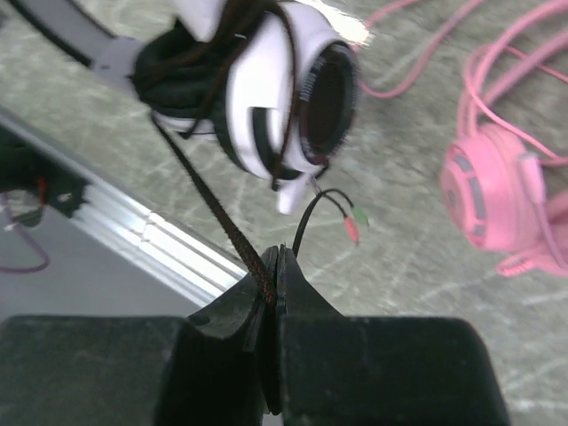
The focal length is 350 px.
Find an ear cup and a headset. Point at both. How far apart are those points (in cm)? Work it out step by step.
Ear cup: pixel (488, 204), depth: about 25.4 cm
Headset: pixel (492, 181), depth: about 25.0 cm
Gap in the image plane: about 1.7 cm
Depth gap = 25.4 - 25.0 = 0.4 cm
Straight-line distance = sqrt(gap in the image plane^2 + depth gap^2) = sqrt(1.7^2 + 0.4^2) = 1.7 cm
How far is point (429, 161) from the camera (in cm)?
34.9
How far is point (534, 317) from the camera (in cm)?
36.4
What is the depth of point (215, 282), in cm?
46.6
